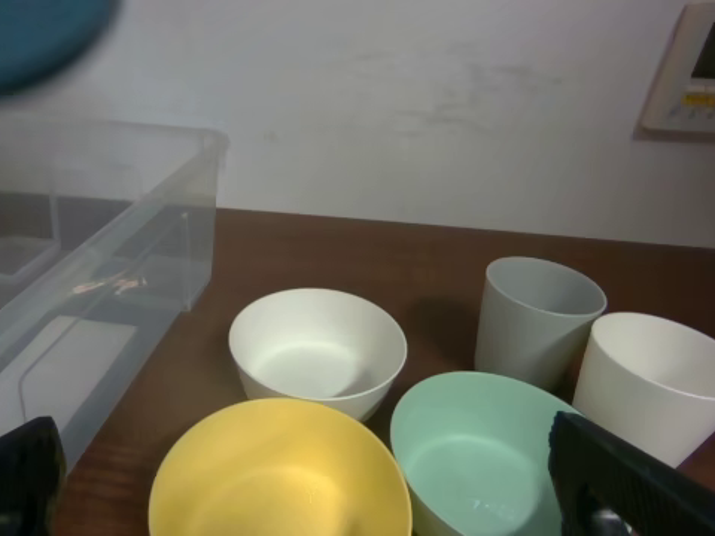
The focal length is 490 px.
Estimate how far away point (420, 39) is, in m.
0.514
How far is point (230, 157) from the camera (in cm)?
59.7
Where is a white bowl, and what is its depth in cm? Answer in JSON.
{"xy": [318, 343], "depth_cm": 38.0}
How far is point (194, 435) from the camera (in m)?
0.249
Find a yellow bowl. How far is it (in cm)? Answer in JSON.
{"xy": [277, 469], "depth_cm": 27.9}
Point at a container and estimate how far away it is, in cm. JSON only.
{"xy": [20, 224], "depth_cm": 48.1}
